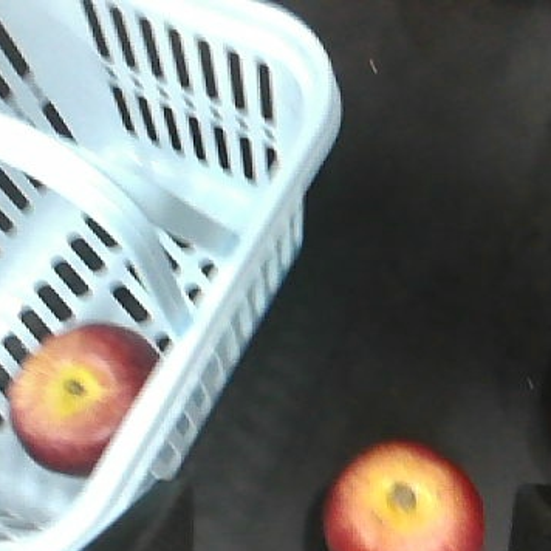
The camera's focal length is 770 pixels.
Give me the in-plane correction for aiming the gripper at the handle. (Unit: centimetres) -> 10.2 left, 4.8 up
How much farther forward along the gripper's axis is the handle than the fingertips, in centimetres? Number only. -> 12.6
